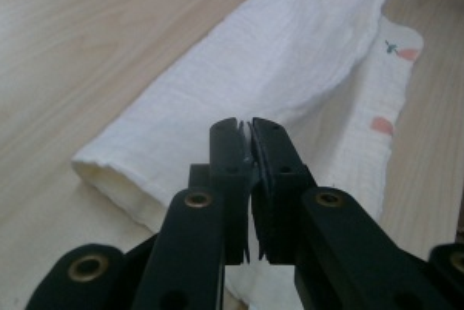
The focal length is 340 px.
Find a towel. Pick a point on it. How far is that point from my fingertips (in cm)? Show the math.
Where the fingertips would meet: pixel (241, 147), depth: about 11.4 cm
Towel: pixel (309, 34), depth: about 23.2 cm
Ahead = object depth - fingertip depth = 23.2 - 11.4 = 11.8 cm
Right of the fingertips: about 5.7 cm
Down from the fingertips: about -7.0 cm
Straight-line distance = sqrt(ahead^2 + right^2 + down^2) = sqrt(11.8^2 + 5.7^2 + (-7.0)^2) = 14.9 cm
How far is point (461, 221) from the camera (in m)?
0.280
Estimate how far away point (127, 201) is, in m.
0.163
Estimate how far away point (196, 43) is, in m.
0.243
